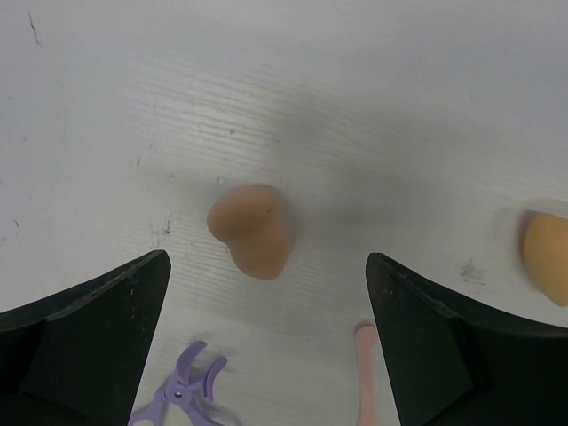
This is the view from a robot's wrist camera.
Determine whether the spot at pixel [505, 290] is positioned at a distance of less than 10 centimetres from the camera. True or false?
False.
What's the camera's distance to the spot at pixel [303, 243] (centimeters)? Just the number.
21.3
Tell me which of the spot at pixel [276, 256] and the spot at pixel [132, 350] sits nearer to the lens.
spot at pixel [132, 350]
